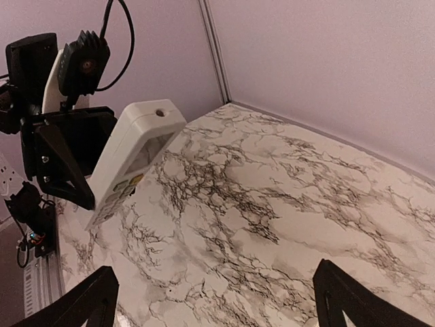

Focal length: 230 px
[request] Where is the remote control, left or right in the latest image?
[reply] Left
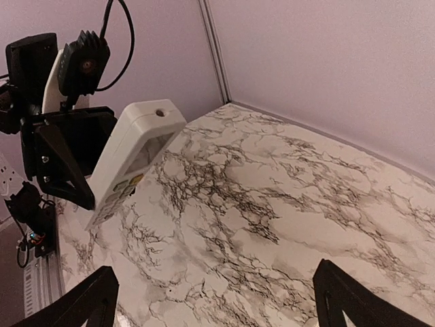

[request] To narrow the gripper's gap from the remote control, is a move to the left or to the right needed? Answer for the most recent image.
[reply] Left
